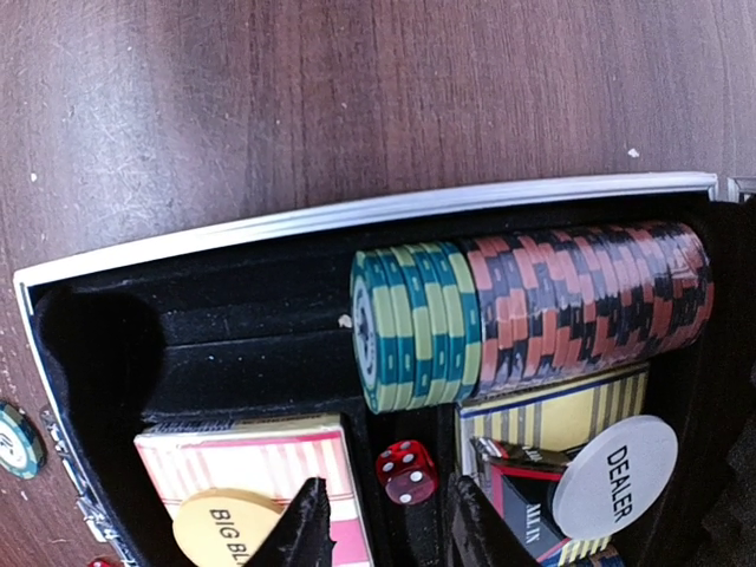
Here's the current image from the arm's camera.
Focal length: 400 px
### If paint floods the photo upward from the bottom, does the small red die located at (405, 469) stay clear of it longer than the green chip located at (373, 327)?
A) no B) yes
A

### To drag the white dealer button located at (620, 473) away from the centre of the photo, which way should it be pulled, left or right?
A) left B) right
B

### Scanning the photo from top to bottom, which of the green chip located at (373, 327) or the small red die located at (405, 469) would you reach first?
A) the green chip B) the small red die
A

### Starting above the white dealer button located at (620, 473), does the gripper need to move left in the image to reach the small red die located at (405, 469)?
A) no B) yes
B

